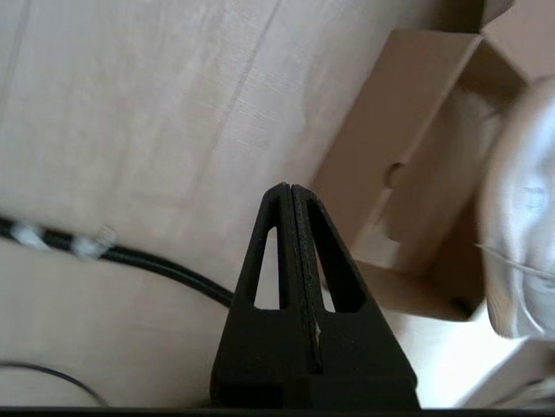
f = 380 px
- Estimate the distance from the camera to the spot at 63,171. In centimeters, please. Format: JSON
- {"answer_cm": 36.6}
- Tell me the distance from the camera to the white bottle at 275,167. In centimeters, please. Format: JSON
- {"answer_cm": null}
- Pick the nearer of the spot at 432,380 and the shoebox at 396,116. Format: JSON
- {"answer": "shoebox at 396,116"}
